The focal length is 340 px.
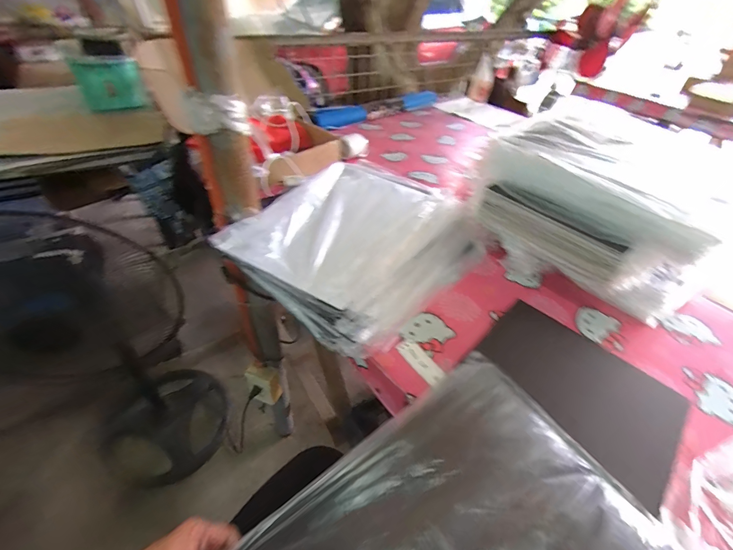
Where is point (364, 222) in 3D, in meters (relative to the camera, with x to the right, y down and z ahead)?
(-0.003, -0.098, 0.645)

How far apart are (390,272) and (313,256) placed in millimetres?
131

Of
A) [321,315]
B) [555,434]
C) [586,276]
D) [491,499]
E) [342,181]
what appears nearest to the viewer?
[491,499]

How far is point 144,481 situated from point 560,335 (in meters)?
1.34

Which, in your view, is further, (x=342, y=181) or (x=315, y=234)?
(x=342, y=181)

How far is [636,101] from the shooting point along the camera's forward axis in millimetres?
1903

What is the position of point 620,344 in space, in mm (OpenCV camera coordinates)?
(402, 110, 534)

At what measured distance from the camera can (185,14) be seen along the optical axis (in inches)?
17.57

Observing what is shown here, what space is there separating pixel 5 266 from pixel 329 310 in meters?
1.48

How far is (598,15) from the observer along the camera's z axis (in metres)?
1.50

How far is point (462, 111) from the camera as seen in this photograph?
4.680 ft

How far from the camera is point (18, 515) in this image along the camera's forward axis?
3.623 ft

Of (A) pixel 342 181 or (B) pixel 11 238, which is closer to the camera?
(A) pixel 342 181

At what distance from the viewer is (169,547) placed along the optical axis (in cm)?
31.0

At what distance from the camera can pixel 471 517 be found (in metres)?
0.33

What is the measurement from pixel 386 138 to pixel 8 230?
139.4cm

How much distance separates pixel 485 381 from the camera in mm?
448

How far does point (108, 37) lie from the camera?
147.7cm

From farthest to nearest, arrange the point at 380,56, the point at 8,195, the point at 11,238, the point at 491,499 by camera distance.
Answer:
the point at 380,56 > the point at 11,238 > the point at 8,195 > the point at 491,499

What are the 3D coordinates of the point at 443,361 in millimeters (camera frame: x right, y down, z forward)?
(114, 128, 503)

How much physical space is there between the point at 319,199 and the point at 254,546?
1.805 feet

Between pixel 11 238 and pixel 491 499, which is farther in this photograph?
pixel 11 238

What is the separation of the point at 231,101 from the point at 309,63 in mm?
975
